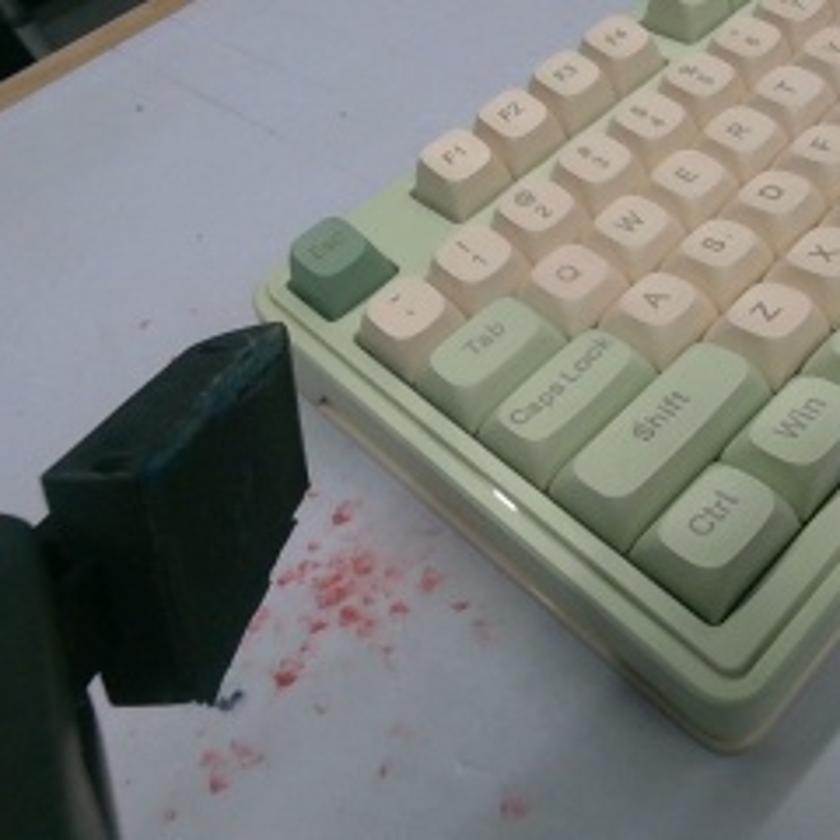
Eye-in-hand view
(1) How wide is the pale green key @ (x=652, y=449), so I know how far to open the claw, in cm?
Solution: 1.6 cm
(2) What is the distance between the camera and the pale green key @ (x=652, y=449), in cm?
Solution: 12.8 cm
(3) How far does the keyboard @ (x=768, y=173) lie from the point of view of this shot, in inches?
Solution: 6.4 in
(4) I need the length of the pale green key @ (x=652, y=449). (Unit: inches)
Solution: 1.6 in
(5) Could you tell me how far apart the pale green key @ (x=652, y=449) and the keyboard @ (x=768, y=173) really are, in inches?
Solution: 2.9 in
